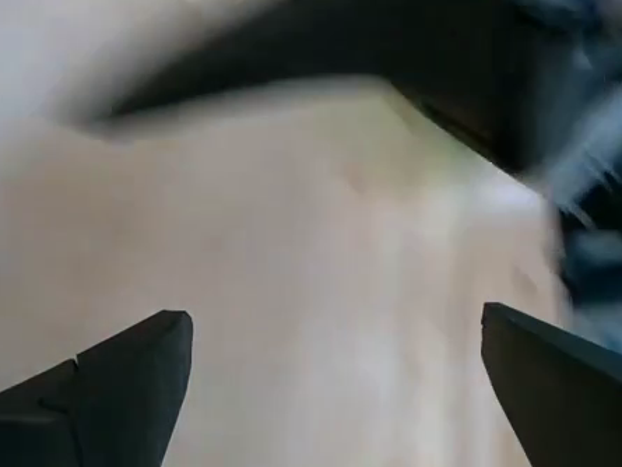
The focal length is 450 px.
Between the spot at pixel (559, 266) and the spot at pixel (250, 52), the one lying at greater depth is the spot at pixel (559, 266).
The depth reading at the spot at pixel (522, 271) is 0.388 metres.
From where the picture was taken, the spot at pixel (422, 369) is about 0.242 metres away.
